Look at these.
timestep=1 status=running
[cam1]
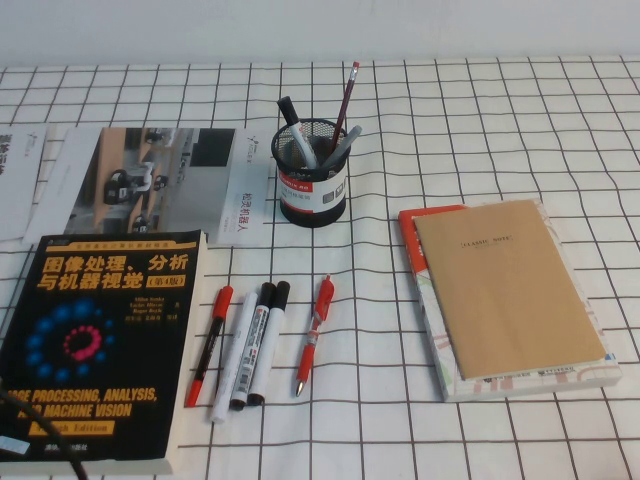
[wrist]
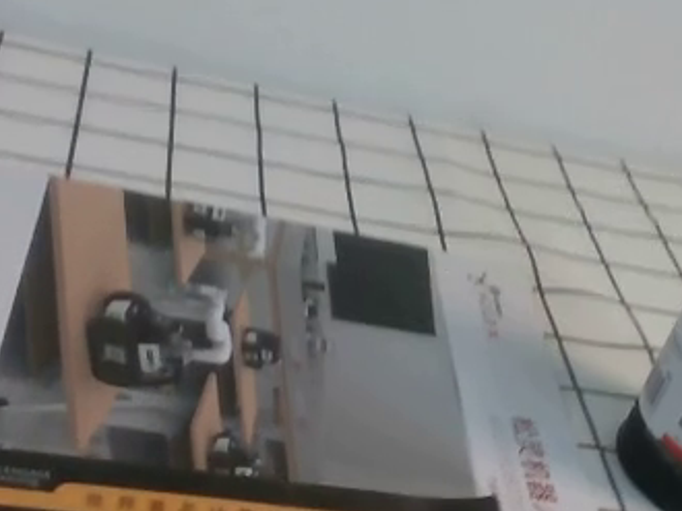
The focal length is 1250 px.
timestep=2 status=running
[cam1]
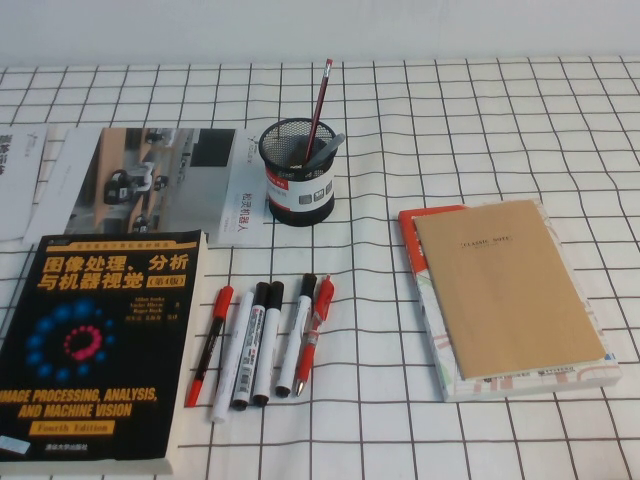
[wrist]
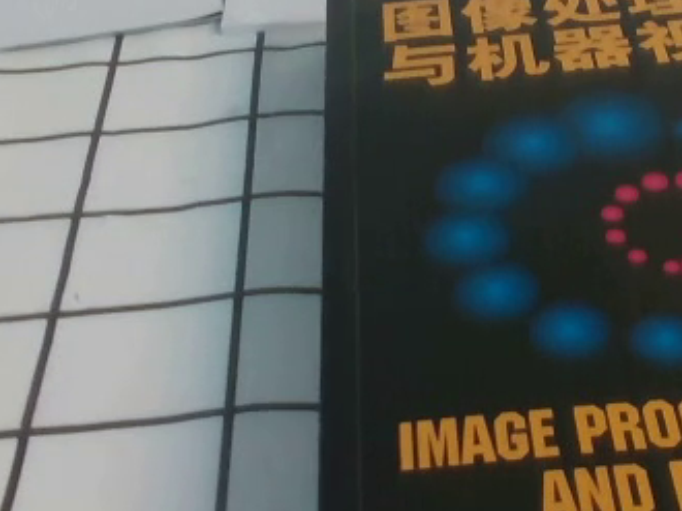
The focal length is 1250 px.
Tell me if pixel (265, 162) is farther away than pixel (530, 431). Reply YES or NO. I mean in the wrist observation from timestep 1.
YES.
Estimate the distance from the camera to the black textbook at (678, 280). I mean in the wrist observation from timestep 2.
Roughly 25.4 cm.
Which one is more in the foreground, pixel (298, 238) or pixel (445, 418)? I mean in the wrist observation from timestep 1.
Pixel (445, 418).
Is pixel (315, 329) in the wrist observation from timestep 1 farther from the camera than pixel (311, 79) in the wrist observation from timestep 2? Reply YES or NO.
YES.
